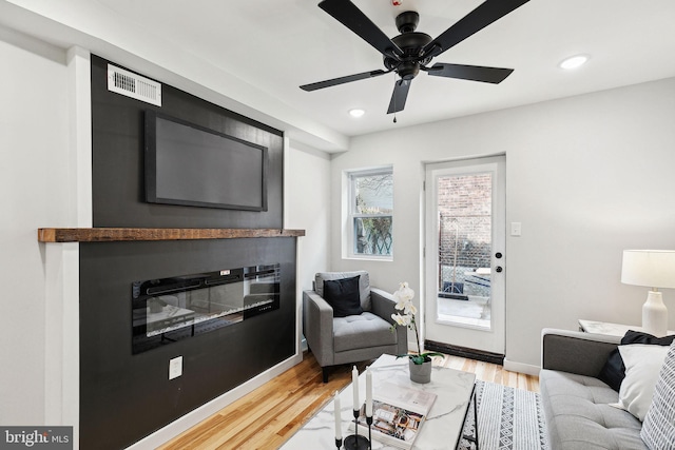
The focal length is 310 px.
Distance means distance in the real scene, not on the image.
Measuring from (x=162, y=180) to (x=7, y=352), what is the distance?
1.12m

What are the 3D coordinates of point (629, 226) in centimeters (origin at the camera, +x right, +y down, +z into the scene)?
(232, 1, 244)

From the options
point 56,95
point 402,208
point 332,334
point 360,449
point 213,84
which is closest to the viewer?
point 360,449

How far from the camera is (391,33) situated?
1813mm

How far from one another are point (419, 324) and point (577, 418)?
1996 mm

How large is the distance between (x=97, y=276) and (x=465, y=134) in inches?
126

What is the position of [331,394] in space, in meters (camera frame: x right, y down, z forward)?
(-0.05, 1.38, 2.50)

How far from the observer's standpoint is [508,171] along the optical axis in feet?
9.57

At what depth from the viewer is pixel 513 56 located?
2018mm

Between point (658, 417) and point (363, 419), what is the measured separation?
1149 millimetres

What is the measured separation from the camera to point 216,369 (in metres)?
2.30

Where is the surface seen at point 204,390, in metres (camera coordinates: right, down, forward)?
(-0.96, 1.19, 2.21)

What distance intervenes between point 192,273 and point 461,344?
2742 mm

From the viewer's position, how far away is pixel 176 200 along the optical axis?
2.07 meters

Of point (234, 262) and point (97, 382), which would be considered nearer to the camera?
point (97, 382)

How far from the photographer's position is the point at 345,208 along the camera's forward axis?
155 inches

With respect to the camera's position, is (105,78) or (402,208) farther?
(402,208)

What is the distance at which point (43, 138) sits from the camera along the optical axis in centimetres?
155

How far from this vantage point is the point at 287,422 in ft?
7.09

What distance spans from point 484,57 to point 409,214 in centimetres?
172

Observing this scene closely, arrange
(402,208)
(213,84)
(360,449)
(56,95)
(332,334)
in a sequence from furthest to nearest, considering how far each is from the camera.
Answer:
(402,208)
(332,334)
(213,84)
(56,95)
(360,449)

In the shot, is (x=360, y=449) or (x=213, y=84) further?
(x=213, y=84)

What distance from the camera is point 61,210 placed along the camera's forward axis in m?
1.61
